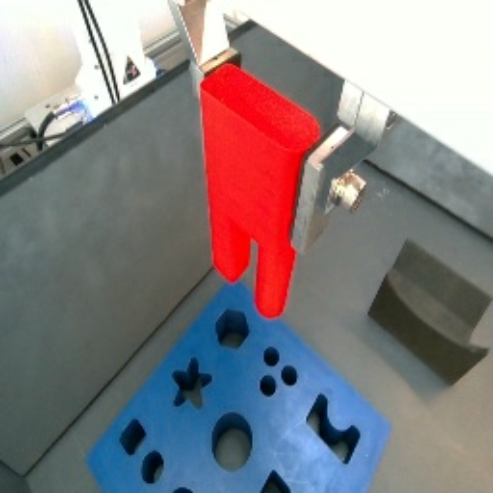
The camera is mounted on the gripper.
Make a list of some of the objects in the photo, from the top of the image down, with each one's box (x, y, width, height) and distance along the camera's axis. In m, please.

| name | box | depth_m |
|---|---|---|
| dark gray curved block | [370, 241, 121, 142] | 0.433 |
| blue shape sorting board | [89, 283, 300, 210] | 0.318 |

